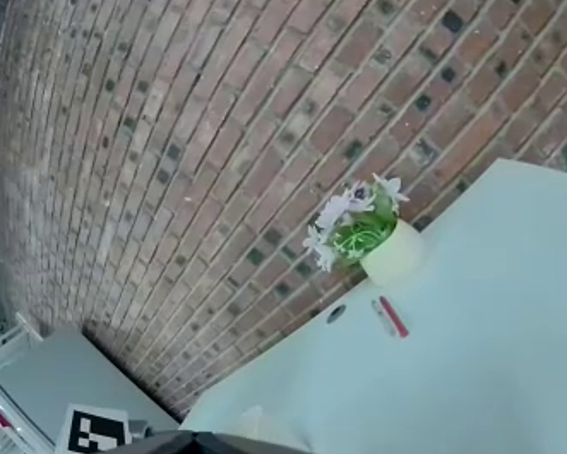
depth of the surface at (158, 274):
79.8 cm
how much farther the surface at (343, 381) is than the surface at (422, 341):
5.0 cm
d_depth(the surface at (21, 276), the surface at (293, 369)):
54.6 cm
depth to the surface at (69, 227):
83.8 cm
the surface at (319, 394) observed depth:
37.8 cm
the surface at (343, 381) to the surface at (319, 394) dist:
4.8 cm
